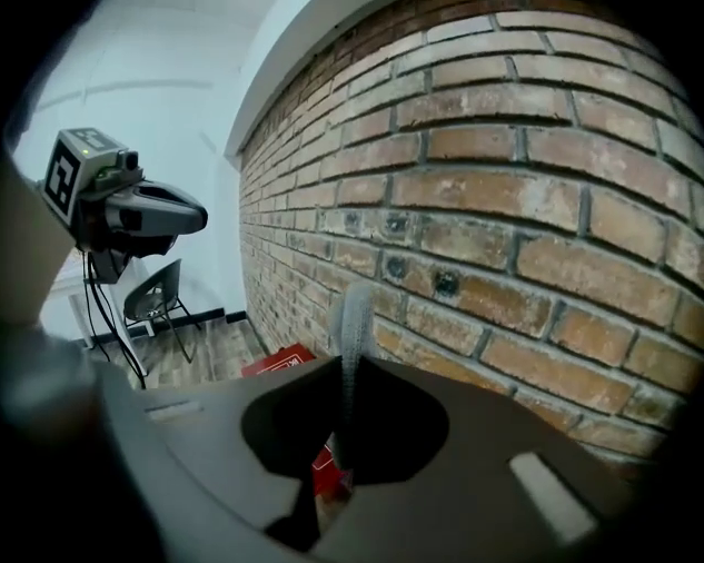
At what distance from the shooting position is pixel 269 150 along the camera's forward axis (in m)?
0.555

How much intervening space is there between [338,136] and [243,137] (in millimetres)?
978

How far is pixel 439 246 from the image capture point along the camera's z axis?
0.196m

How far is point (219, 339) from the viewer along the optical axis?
1133 millimetres

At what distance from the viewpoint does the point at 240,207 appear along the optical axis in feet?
3.537

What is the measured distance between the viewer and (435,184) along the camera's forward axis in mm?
182

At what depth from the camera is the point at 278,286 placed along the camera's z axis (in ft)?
2.096

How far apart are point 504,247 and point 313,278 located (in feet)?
1.294

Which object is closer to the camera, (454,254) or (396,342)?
(454,254)

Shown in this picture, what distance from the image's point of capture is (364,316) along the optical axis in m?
0.109

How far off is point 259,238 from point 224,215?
745mm

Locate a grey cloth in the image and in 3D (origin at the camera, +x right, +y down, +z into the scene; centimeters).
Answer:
(354, 331), at (0.1, 3.1, 10.3)

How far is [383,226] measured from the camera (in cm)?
25.3

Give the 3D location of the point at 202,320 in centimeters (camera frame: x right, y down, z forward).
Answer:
(-142.4, 39.0, 128.0)

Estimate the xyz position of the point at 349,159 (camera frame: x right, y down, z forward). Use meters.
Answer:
(-0.004, -0.229, 0.272)

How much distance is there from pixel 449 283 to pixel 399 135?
0.227 m

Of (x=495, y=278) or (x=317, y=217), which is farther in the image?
(x=317, y=217)

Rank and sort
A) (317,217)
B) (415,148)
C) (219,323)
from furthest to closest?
(219,323) → (317,217) → (415,148)
